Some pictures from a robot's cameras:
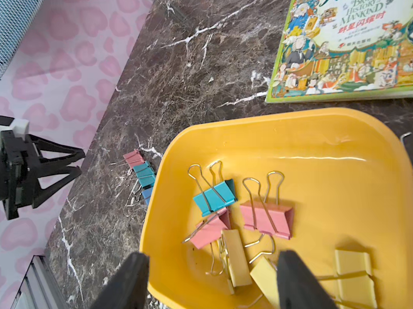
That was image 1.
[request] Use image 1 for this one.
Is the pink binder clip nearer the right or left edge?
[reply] right
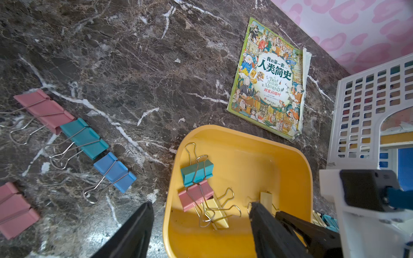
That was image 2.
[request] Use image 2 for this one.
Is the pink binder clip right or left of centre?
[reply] left
